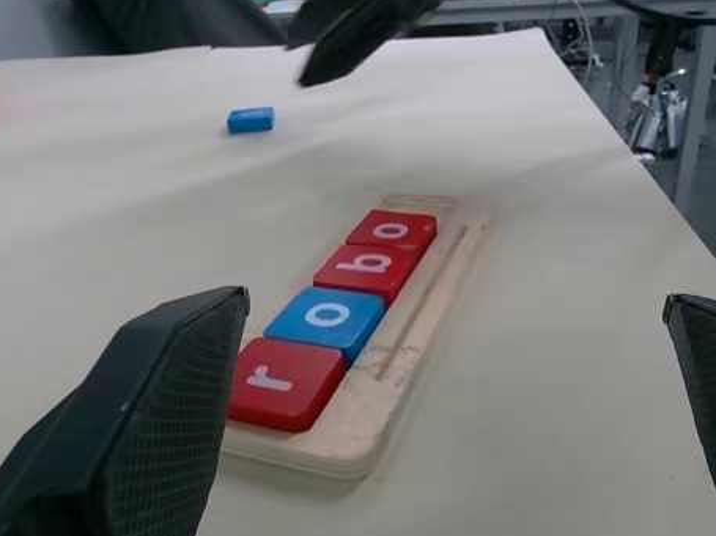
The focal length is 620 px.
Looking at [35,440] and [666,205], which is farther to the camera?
[666,205]

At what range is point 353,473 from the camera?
0.163 m

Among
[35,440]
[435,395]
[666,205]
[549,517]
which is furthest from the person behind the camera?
[666,205]

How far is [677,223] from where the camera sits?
0.275m

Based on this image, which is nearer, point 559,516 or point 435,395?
point 559,516

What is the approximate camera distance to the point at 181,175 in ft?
1.294

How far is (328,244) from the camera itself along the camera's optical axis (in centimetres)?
28.8

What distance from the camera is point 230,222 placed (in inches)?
12.74

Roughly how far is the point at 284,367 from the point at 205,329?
104 millimetres

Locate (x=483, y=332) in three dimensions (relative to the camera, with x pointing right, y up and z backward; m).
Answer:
(0.045, -0.023, -0.220)

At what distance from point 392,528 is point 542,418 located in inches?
2.20

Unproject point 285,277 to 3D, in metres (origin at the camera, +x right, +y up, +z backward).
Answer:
(-0.030, -0.004, -0.265)

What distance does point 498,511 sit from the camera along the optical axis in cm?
15.0

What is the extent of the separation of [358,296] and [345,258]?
0.034 m

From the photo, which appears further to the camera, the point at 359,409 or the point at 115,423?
the point at 359,409

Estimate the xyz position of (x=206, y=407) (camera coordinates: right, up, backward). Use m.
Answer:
(-0.020, -0.019, -0.085)

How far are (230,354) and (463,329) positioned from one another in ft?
0.456

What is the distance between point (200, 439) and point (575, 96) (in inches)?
18.49

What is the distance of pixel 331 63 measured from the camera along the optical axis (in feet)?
1.171

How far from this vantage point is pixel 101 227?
1.094 ft

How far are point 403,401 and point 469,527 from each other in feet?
0.149

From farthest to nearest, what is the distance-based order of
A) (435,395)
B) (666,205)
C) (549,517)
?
(666,205), (435,395), (549,517)

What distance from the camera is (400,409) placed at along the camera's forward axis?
0.182 metres
